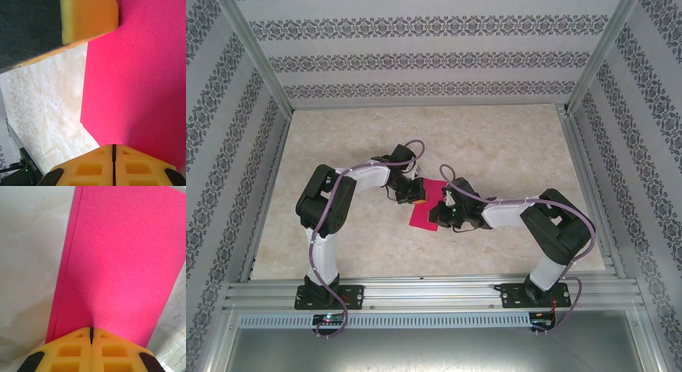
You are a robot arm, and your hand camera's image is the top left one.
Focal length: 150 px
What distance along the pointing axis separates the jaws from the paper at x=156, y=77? About 0.4 inches.
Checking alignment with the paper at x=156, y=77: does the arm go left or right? Right.
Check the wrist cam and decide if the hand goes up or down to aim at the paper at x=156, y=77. Needs to go up.
